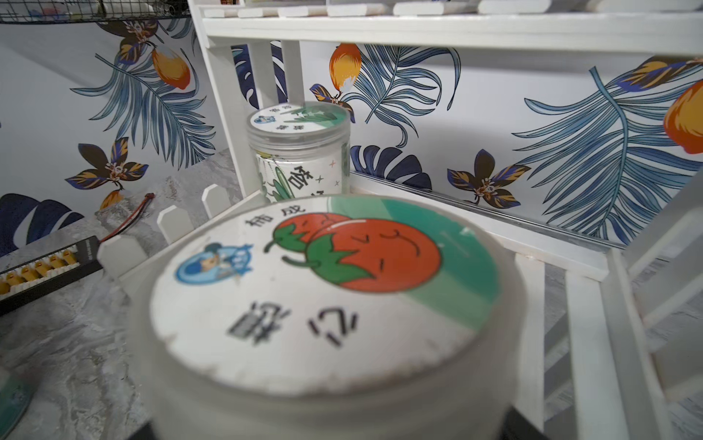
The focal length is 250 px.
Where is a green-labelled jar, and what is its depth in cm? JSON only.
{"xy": [300, 152], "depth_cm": 17.6}
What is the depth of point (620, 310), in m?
0.149
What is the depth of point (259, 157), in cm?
18.8
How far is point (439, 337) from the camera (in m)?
0.064
